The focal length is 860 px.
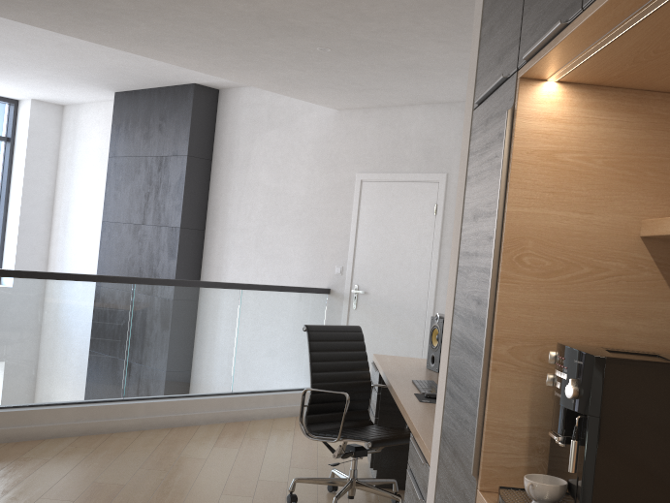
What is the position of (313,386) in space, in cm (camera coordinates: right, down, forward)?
(-12, 74, 471)

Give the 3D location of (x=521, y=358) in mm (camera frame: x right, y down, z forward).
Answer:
(459, 263, 2124)

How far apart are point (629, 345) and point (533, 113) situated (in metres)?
0.62

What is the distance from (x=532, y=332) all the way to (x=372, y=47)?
139 inches

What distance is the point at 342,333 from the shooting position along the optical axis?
4.98 metres

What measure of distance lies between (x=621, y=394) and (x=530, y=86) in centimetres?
79

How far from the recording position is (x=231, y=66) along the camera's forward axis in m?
6.29

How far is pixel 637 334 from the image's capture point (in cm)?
213

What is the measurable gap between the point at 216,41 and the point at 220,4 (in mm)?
871

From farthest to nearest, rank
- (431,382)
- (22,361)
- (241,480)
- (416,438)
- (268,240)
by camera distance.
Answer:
(268,240) → (22,361) → (241,480) → (431,382) → (416,438)

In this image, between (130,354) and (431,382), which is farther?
(130,354)

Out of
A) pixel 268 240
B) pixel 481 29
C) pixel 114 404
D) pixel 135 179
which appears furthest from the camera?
pixel 135 179

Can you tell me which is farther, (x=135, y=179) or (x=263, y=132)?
(x=135, y=179)

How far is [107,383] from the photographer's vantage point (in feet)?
20.0

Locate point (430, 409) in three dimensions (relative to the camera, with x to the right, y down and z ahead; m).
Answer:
(0.43, 0.71, 3.85)

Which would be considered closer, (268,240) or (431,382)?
(431,382)

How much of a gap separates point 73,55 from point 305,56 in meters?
3.16

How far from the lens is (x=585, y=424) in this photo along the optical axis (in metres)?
1.81

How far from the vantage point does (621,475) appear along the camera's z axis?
1.77 m

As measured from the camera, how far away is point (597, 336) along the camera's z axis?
6.99 ft

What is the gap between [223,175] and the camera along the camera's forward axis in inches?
346

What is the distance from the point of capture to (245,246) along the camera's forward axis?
847 centimetres

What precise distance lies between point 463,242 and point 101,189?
840 cm
